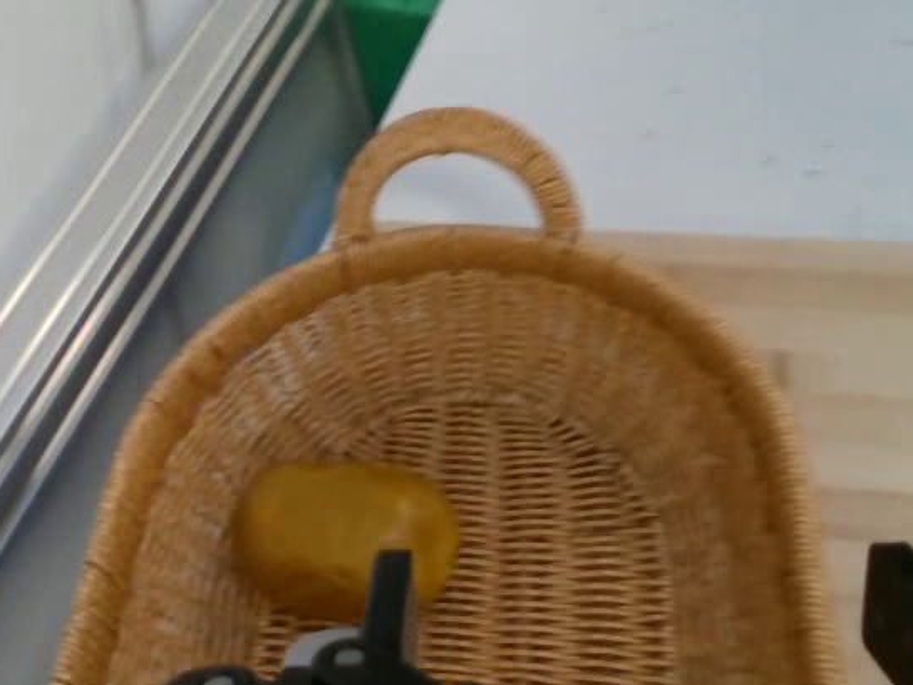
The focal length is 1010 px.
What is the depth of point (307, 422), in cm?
46.6
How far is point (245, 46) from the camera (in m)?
0.70
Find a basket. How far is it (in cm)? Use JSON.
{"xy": [607, 442], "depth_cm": 44.5}
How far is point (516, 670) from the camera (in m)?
0.40
